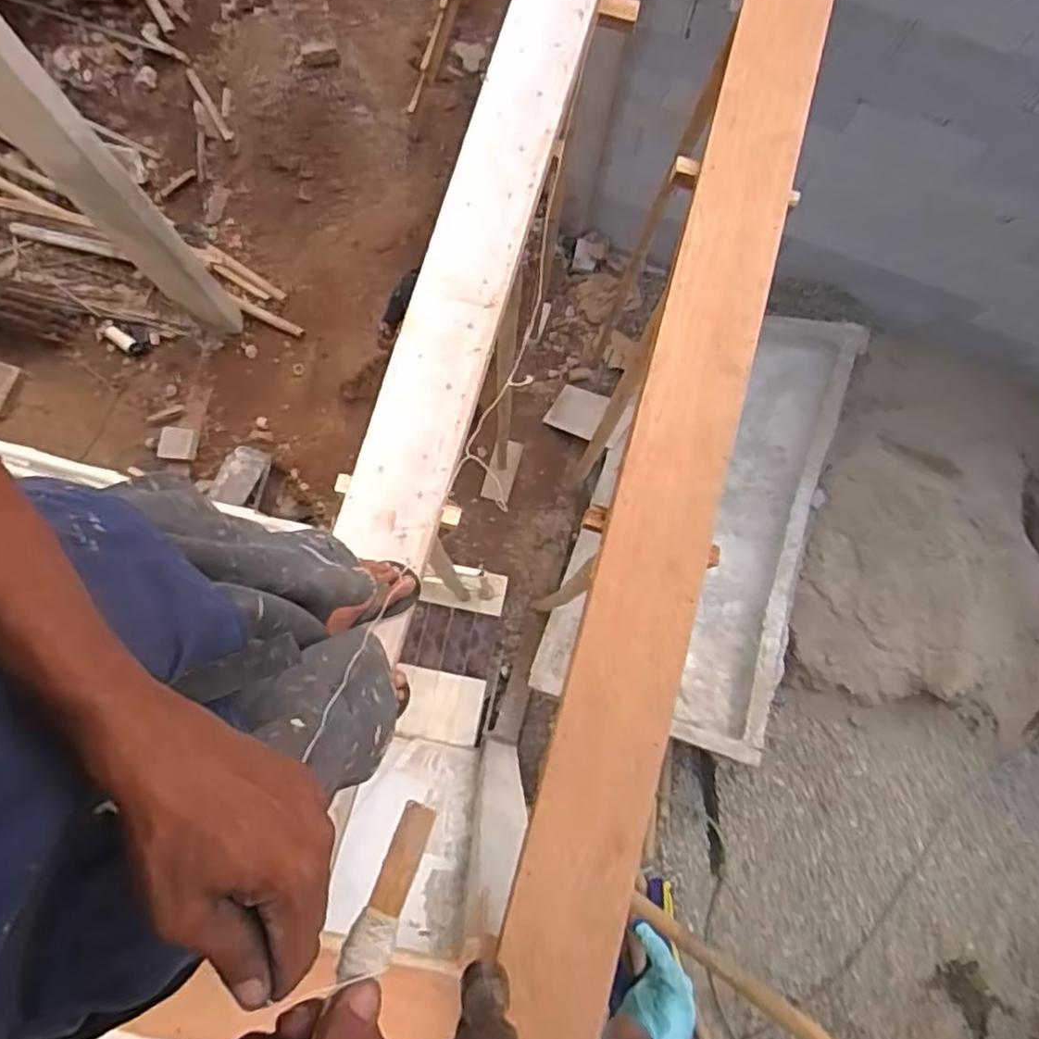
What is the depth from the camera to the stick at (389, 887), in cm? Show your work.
Opposite edges: (414, 802), (353, 985)
Actual size across the line of sight ≈ 9.9 cm
Size in pixels = √((414 − 353)² + (985 − 802)²) = 193 px
Focal length ≈ 680 px
Distance = focal length × actual size / size in pixels = 680 × 9.9 / 193 = 34.9 cm
